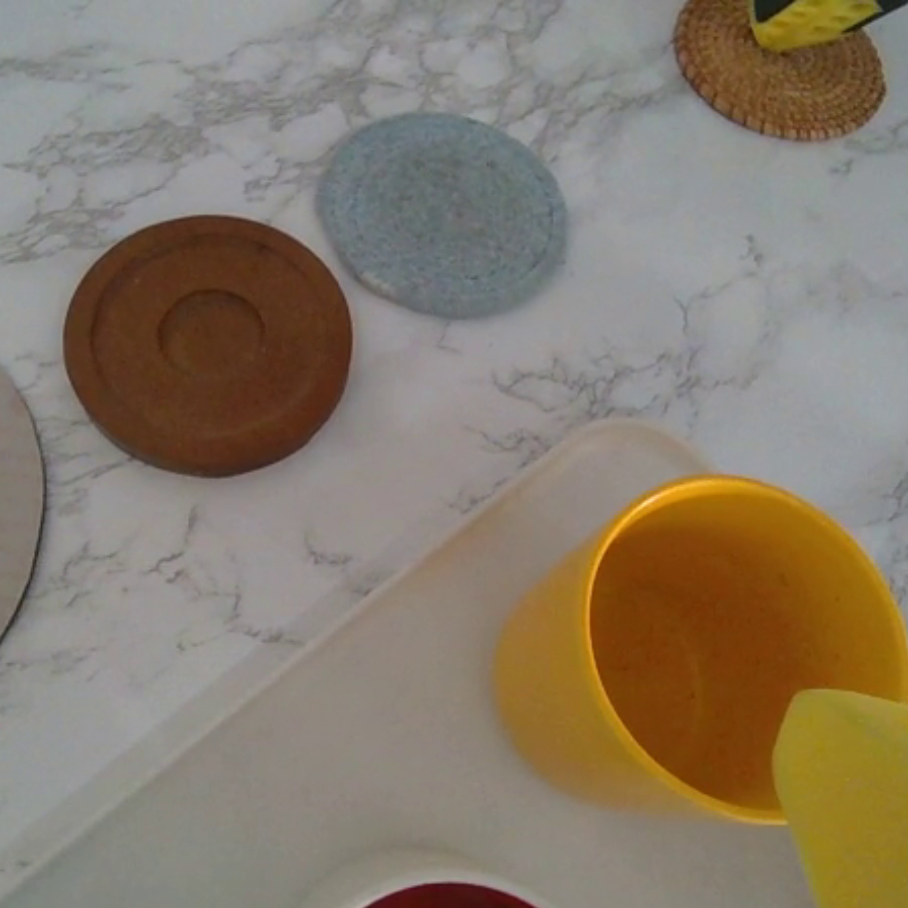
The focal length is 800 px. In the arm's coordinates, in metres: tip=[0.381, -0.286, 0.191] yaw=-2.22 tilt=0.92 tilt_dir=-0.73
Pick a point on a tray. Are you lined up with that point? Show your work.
Tray: at (373, 748)
Going straight down, the gripper lands at: (322, 782)
Gap right in the picture ≈ 0.016 m
Gap up in the picture ≈ 0.011 m
Picture right, in the arm's axes = (cos(yaw), sin(yaw)) = (cos(-2.22), sin(-2.22)) = (-0.605, -0.797)
Picture up, in the arm's axes = (-sin(yaw), cos(yaw)) = (0.797, -0.605)
Move = gap right × picture right + gap up × picture up = 0.016 × (-0.605, -0.797) + 0.011 × (0.797, -0.605) = (-0.001, -0.019) m
Goal = tip + move = (0.381, -0.286) + (-0.001, -0.019) = (0.380, -0.305) m
Distance to move = √((-0.001)² + (-0.019)²) = 0.019 m
Lined up (within 0.02 m)? 0.019 < 0.02, so yes
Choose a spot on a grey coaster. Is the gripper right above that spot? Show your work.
Grey coaster: at (440, 211)
Going straight down, the gripper lands at: (322, 782)
Gap right in the picture ≈ 0.041 m
Gap up in the picture ≈ 0.230 m
Picture right, in the arm's axes = (cos(yaw), sin(yaw)) = (cos(-2.22), sin(-2.22)) = (-0.605, -0.797)
Picture up, in the arm's axes = (-sin(yaw), cos(yaw)) = (0.797, -0.605)
Move = gap right × picture right + gap up × picture up = 0.041 × (-0.605, -0.797) + 0.230 × (0.797, -0.605) = (0.159, -0.172) m
Goal = tip + move = (0.381, -0.286) + (0.159, -0.172) = (0.540, -0.458) m
Distance to move = √(0.159² + (-0.172)²) = 0.234 m
Lined up (within 0.02 m)? 0.234 ≥ 0.02, so no
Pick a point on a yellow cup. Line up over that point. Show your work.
Yellow cup: at (651, 663)
Going straight down, the gripper lands at: (322, 782)
Gap right in the picture ≈ 0.110 m
Gap up in the picture ≈ 0.039 m
Picture right, in the arm's axes = (cos(yaw), sin(yaw)) = (cos(-2.22), sin(-2.22)) = (-0.605, -0.797)
Picture up, in the arm's axes = (-sin(yaw), cos(yaw)) = (0.797, -0.605)
Move = gap right × picture right + gap up × picture up = 0.110 × (-0.605, -0.797) + 0.039 × (0.797, -0.605) = (-0.035, -0.111) m
Goal = tip + move = (0.381, -0.286) + (-0.035, -0.111) = (0.346, -0.397) m
Distance to move = √((-0.035)² + (-0.111)²) = 0.116 m
Already lined up (within 0.02 m)? 0.116 ≥ 0.02, so no
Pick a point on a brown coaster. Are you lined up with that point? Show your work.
Brown coaster: at (205, 329)
Going straight down, the gripper lands at: (322, 782)
Gap right in the picture ≈ -0.051 m
Gap up in the picture ≈ 0.163 m
Picture right, in the arm's axes = (cos(yaw), sin(yaw)) = (cos(-2.22), sin(-2.22)) = (-0.605, -0.797)
Picture up, in the arm's axes = (-sin(yaw), cos(yaw)) = (0.797, -0.605)
Move = gap right × picture right + gap up × picture up = -0.051 × (-0.605, -0.797) + 0.163 × (0.797, -0.605) = (0.161, -0.058) m
Goal = tip + move = (0.381, -0.286) + (0.161, -0.058) = (0.542, -0.344) m
Distance to move = √(0.161² + (-0.058)²) = 0.171 m
Lined up (within 0.02 m)? 0.171 ≥ 0.02, so no
